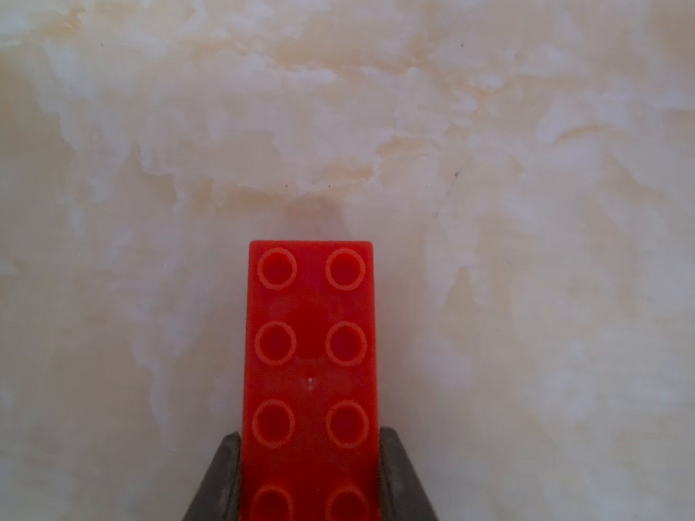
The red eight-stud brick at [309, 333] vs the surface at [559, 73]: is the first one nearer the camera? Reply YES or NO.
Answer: YES
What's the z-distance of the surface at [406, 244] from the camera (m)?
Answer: Roughly 0.113 m.
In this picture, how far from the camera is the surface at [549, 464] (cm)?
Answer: Estimated at 10.6 cm.
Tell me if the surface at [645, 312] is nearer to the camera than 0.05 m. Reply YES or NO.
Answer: NO
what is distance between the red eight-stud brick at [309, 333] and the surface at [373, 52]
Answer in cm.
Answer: My estimate is 9.2 cm.
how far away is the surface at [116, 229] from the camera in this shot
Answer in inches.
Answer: That's 4.1 in.
